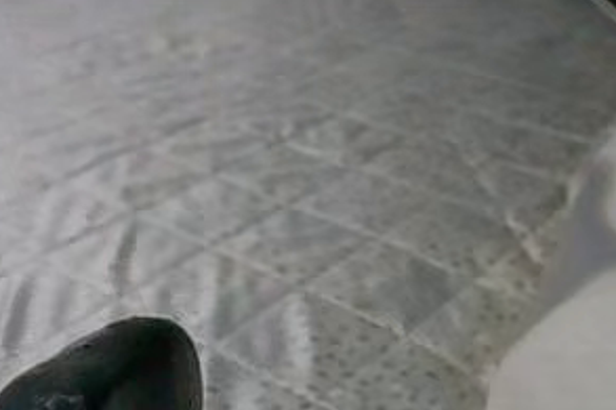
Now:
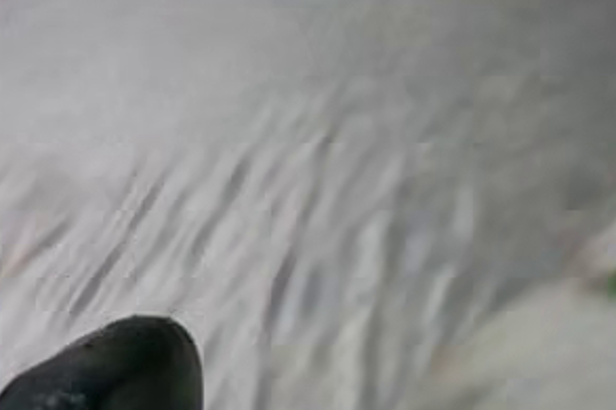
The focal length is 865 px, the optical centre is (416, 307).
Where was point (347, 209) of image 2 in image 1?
hidden
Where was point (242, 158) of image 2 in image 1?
[21, 282]
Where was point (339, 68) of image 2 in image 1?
[130, 133]
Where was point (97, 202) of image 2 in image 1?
out of view
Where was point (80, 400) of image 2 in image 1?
on the gripper
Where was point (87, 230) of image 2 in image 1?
out of view
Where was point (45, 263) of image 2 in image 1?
out of view
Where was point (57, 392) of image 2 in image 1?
on the gripper
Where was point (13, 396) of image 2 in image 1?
on the gripper
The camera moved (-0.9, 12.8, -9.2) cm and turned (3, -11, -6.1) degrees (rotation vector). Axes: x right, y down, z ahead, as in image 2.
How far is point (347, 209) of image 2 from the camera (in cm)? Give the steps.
Match in image 1: hidden, so can't triangulate
Estimated depth ≈ 71.1 cm
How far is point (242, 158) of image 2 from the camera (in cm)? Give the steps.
Match in image 1: (21, 282)
Lens distortion: small
Without the rotation = (21, 282) rotated by (-3, 11, 6.1) degrees = (210, 297)
Disparity in y = 297 - 158 = 139 px
Pixels from centre = 297 - 307 = -10 px
Depth = (focal length · move down - pixels from centre · move ahead) / disparity = (865 · 12.8 - (-10) · (-9.2)) / 139 = (11072 - 92) / 139 = 10980 / 139 = 79.0 cm
